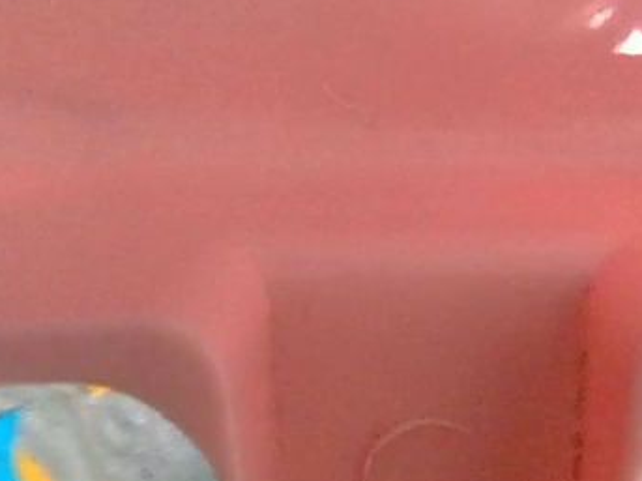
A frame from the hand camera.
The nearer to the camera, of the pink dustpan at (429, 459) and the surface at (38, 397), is the pink dustpan at (429, 459).
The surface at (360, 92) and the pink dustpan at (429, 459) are 3.6 cm apart.
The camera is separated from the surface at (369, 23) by 7.2 cm.
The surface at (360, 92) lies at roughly 7.3 cm from the camera.
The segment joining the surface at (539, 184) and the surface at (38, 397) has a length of 40.6 cm.
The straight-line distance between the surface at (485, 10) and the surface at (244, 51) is 2.4 cm.
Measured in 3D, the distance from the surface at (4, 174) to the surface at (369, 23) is 3.5 cm.
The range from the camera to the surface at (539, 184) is 5.9 cm.
